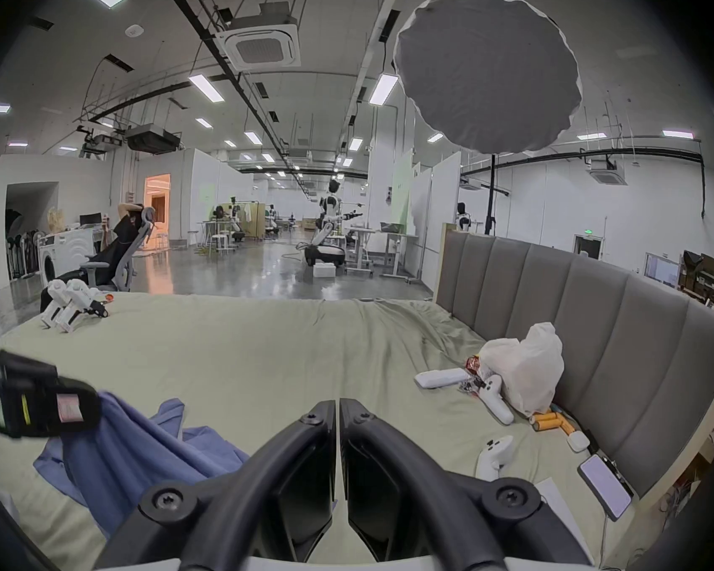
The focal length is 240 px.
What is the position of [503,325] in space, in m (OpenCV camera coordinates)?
(0.455, 0.117, 0.644)

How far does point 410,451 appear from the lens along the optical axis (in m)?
0.059

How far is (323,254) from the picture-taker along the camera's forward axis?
3887 mm

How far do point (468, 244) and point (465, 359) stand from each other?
448 mm

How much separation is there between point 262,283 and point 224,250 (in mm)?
2762

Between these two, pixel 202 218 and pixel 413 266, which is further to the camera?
pixel 202 218

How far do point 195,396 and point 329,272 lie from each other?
10.143 feet

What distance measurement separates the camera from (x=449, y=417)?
0.403 meters

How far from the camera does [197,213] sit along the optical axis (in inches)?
212.57

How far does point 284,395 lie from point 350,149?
7540mm

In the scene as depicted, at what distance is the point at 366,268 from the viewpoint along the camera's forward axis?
14.172ft

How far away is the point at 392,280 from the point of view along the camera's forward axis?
11.877 feet

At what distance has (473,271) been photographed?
2.678 feet

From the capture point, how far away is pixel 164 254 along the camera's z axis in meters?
4.525

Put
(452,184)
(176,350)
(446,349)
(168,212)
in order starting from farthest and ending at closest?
(168,212) → (452,184) → (446,349) → (176,350)

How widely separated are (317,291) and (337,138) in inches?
252.13

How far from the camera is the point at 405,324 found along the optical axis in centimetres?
81.9

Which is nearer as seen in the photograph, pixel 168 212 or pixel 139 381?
pixel 139 381

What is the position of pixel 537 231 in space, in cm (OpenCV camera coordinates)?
(523.1, -162.8, 555.2)

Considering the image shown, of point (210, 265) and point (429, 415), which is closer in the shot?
point (429, 415)

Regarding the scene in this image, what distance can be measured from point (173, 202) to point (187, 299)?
646.4 cm

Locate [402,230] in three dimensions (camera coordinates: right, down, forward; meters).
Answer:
(0.732, -0.871, 3.695)

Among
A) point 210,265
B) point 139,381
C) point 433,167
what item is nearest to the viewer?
point 139,381
